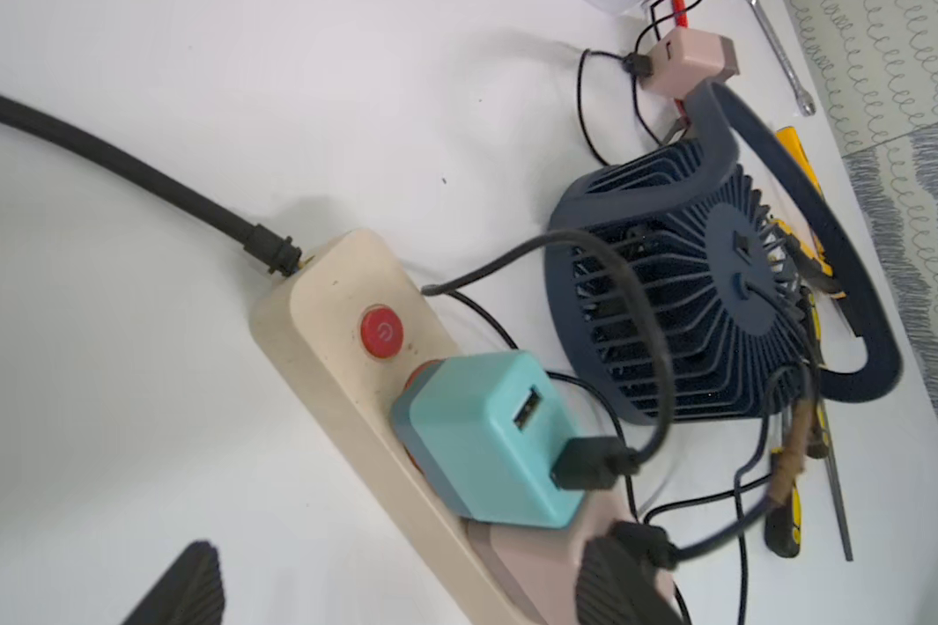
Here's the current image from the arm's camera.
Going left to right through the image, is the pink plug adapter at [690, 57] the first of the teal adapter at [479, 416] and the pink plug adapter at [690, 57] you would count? no
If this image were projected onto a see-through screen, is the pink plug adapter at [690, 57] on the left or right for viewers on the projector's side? right
